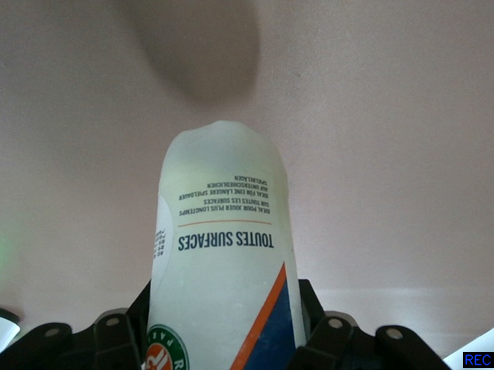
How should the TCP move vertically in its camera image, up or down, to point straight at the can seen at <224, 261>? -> up
